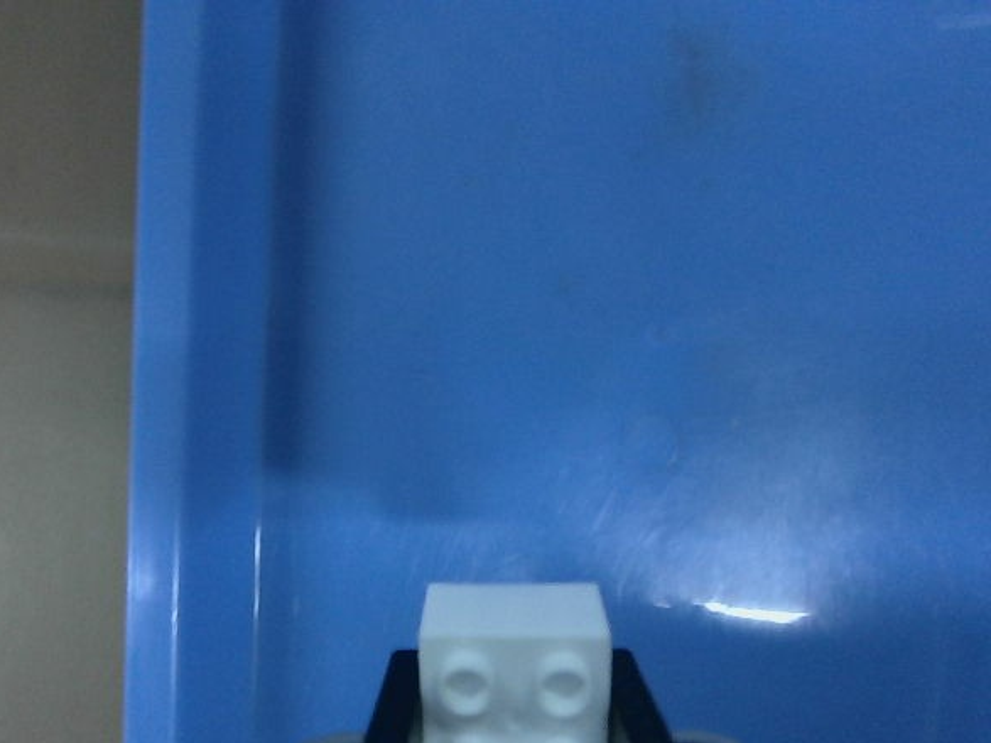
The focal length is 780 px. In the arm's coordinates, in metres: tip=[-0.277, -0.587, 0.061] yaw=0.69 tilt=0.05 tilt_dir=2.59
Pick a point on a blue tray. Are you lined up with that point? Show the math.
Blue tray: at (524, 291)
Where the gripper would land: (516, 689)
Gap right in the image ≈ 0.007 m
Gap up in the image ≈ 0.085 m
Image right, in the arm's axes = (cos(yaw), sin(yaw)) = (cos(0.69), sin(0.69)) = (0.771, 0.637)
Image up, in the arm's axes = (-sin(yaw), cos(yaw)) = (-0.637, 0.771)
Move = gap right × image right + gap up × image up = 0.007 × (0.771, 0.637) + 0.085 × (-0.637, 0.771) = (-0.049, 0.070) m
Target = tip + move = (-0.277, -0.587) + (-0.049, 0.070) = (-0.326, -0.517) m
Distance to move = √((-0.049)² + 0.070²) = 0.085 m
Lined up (within 0.02 m)? 0.085 ≥ 0.02, so no
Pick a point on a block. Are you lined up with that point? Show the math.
Block: at (515, 657)
Where the gripper would land: (516, 689)
Gap right in the image ≈ -0.002 m
Gap up in the image ≈ 0.018 m
Image right, in the arm's axes = (cos(yaw), sin(yaw)) = (cos(0.69), sin(0.69)) = (0.771, 0.637)
Image up, in the arm's axes = (-sin(yaw), cos(yaw)) = (-0.637, 0.771)
Move = gap right × image right + gap up × image up = -0.002 × (0.771, 0.637) + 0.018 × (-0.637, 0.771) = (-0.013, 0.013) m
Target = tip + move = (-0.277, -0.587) + (-0.013, 0.013) = (-0.290, -0.574) m
Distance to move = √((-0.013)² + 0.013²) = 0.018 m
Lined up (within 0.02 m)? 0.018 < 0.02, so yes
